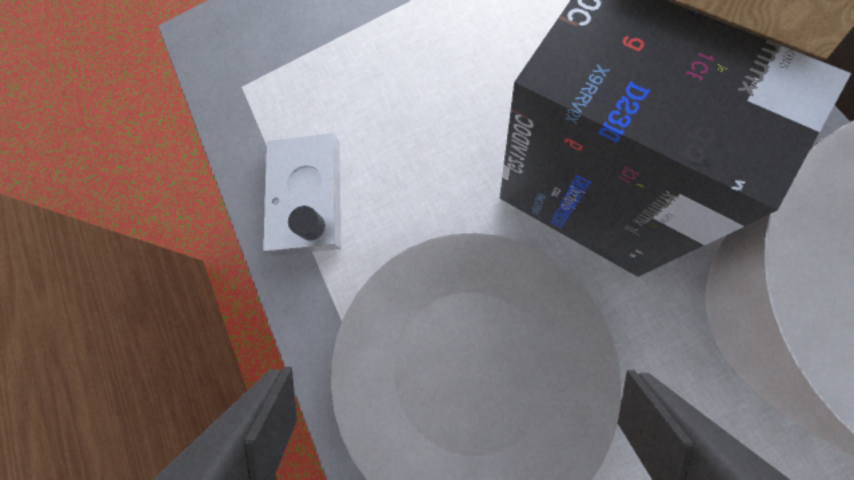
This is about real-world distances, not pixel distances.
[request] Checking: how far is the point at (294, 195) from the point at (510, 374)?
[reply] 26 cm
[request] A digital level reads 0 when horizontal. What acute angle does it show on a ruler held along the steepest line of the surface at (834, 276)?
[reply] 0°
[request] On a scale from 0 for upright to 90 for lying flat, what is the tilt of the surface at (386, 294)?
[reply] 64°
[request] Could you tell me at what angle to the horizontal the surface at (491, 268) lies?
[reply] 26°
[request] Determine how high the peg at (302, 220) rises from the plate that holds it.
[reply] 2 cm
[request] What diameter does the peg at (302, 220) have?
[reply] 3 cm
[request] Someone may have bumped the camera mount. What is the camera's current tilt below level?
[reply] 74°
